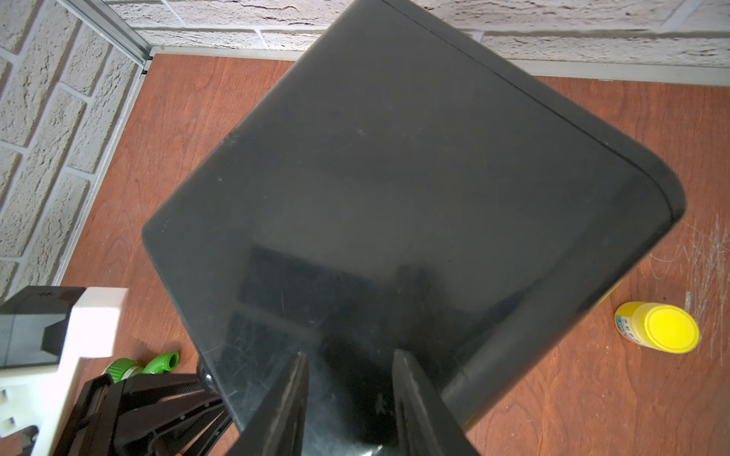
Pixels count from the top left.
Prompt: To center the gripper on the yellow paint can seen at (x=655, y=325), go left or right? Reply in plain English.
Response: Horizontally, the yellow paint can seen at (x=655, y=325) is offset from the gripper to the right.

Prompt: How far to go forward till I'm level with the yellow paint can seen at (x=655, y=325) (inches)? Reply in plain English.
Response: For the fingertips to be even with the yellow paint can seen at (x=655, y=325), the arm must advance 3.3 inches.

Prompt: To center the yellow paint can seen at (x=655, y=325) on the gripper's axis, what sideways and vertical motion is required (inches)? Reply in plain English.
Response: The sideways and vertical offset from the gripper's axis to the yellow paint can seen at (x=655, y=325) is 9.1 inches to the right and 2.6 inches down.

